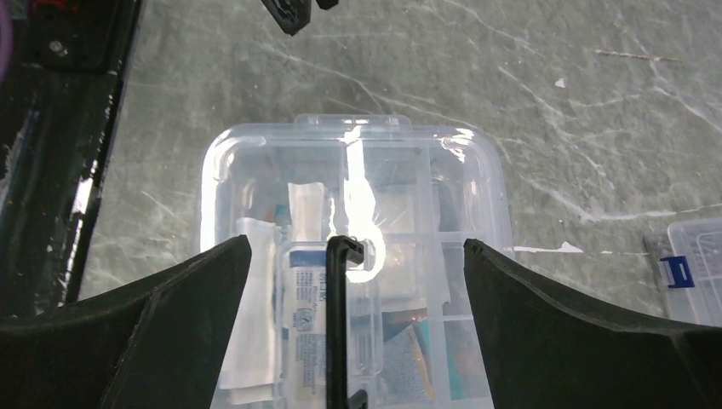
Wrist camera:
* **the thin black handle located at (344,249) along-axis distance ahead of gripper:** 0.8 centimeters
